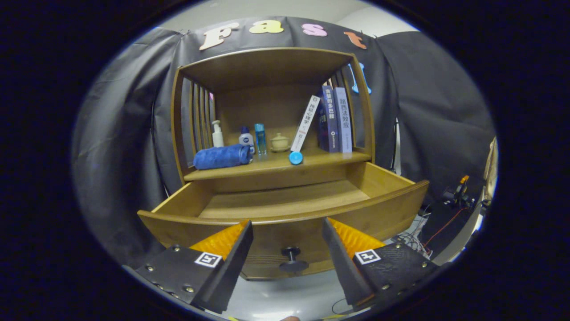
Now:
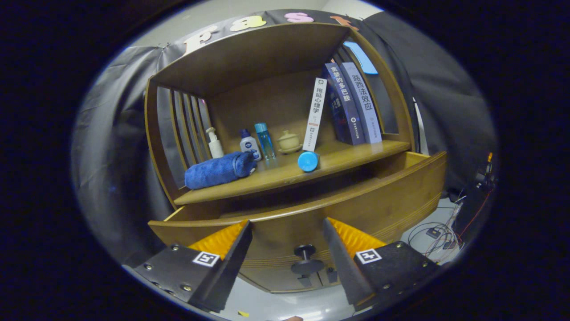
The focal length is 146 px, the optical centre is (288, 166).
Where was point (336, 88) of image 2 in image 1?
[325, 107]
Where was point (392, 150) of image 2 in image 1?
[356, 159]
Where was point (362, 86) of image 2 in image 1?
[345, 109]
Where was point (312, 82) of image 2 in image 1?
[308, 98]
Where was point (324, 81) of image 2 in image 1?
[317, 99]
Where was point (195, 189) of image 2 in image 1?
[202, 169]
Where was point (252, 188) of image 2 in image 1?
[254, 171]
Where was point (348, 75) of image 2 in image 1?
[337, 98]
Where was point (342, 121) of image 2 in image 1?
[324, 133]
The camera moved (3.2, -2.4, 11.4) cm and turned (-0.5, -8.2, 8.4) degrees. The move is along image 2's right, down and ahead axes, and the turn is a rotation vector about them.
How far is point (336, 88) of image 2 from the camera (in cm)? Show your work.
In image 1: (325, 107)
Lens distortion: too large to triangulate
Depth: about 30.8 cm
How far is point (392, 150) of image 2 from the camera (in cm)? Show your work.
In image 1: (356, 159)
Lens distortion: too large to triangulate
Depth: about 22.3 cm
